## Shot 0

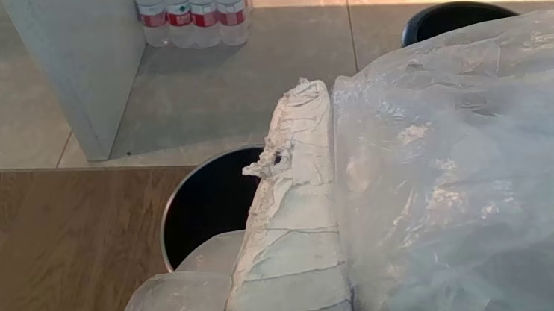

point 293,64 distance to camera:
44.3 inches
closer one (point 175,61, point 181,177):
Point 181,177
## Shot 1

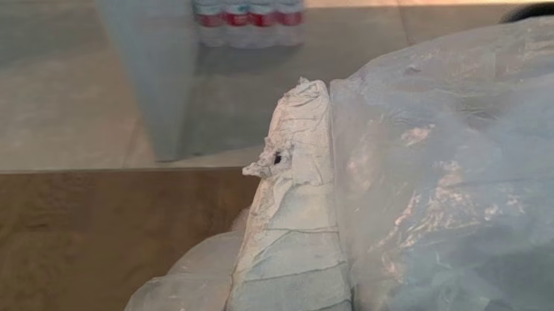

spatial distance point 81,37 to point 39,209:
21.1 inches
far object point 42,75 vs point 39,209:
Point 42,75
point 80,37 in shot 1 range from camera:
49.1 inches
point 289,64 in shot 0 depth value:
44.3 inches
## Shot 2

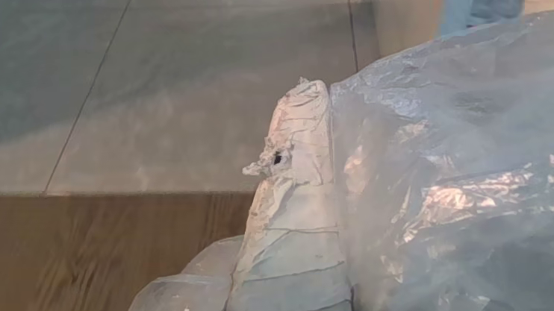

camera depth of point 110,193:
36.0 inches
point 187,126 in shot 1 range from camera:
40.1 inches
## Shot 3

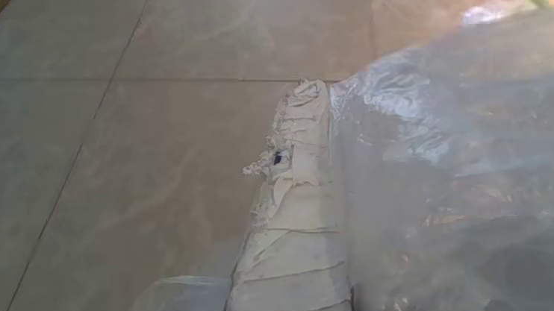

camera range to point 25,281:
31.9 inches
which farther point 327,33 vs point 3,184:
Point 327,33
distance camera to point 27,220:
35.0 inches
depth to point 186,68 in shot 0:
44.7 inches
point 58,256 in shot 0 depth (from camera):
33.1 inches
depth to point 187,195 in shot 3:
35.6 inches
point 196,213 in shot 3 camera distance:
34.7 inches
